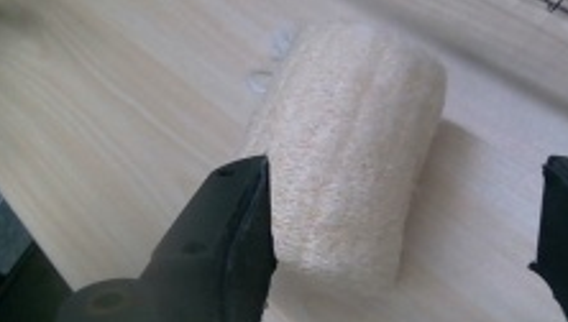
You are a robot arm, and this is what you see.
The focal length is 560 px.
[request] How far back from the lens is the point at (277, 6)?
A: 0.078 meters
B: 0.267 meters
C: 0.144 meters
D: 0.495 meters
[reply] B
[request] How far back from the lens is the point at (252, 108)?
A: 0.117 meters
B: 0.054 meters
C: 0.255 meters
D: 0.554 meters
[reply] C
[request] How far back from the lens is the point at (413, 34)?
A: 0.105 meters
B: 0.227 meters
[reply] B
